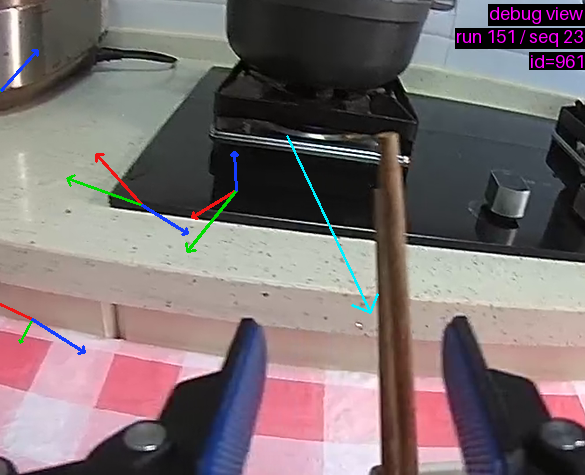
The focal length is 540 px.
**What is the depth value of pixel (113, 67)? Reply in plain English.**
781 millimeters from the camera.

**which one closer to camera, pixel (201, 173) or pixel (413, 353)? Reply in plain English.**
pixel (413, 353)

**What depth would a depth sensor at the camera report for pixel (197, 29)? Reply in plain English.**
It's 867 millimeters away.

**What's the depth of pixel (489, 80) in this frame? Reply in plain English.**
Estimated at 880 millimeters.

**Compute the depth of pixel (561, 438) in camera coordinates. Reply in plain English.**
Estimated at 75 millimeters.

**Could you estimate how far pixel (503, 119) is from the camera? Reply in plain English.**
Depth: 775 millimeters.

